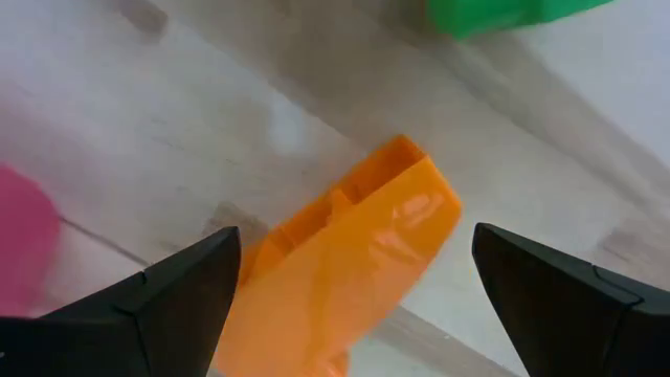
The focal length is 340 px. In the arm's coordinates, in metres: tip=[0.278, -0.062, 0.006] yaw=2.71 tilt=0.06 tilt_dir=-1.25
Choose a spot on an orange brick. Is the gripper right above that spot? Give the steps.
Orange brick: at (345, 251)
Spot straight below the gripper: (366, 243)
Gap right in the picture: about -0.006 m
Gap up in the picture: about -0.001 m
Picture right, in the arm's axes = (cos(yaw), sin(yaw)) = (cos(2.71), sin(2.71)) = (-0.908, 0.418)
Picture up, in the arm's axes = (-sin(yaw), cos(yaw)) = (-0.418, -0.908)
Move = gap right * picture right + gap up * picture up = -0.006 * (-0.908, 0.418) + (-0.001) * (-0.418, -0.908) = (0.006, -0.002) m
Goal = tip + move = (0.278, -0.062) + (0.006, -0.002) = (0.284, -0.064) m
Length of the move = sqrt(0.006^2 + (-0.002)^2) = 0.006 m
Lined up (within 0.02 m)? 0.006 < 0.02, so yes
